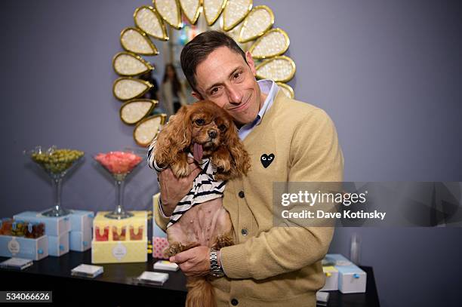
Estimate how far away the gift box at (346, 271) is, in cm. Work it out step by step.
Opposite edges: (340, 254), (356, 293)
True span ≈ 25.3 cm
Apparent span = √((356 − 340)² + (293 − 254)²) = 42 px
Focal length ≈ 390 px
Distance from the camera = focal length × true span / apparent span = 390 × 25.3 / 42 = 234.9 cm
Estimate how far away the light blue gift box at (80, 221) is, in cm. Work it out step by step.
Opposite edges: (68, 216), (94, 216)
True span ≈ 19.8 cm
Apparent span = 94 − 68 = 26 px
Distance from the camera = focal length × true span / apparent span = 390 × 19.8 / 26 = 297.0 cm
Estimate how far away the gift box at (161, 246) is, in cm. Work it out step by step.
Opposite edges: (160, 237), (160, 259)
True span ≈ 15.7 cm
Apparent span = 259 − 237 = 22 px
Distance from the camera = focal length × true span / apparent span = 390 × 15.7 / 22 = 278.3 cm
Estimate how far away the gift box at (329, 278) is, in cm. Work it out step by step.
Opposite edges: (328, 265), (328, 291)
True span ≈ 15.5 cm
Apparent span = 291 − 265 = 26 px
Distance from the camera = focal length × true span / apparent span = 390 × 15.5 / 26 = 232.5 cm
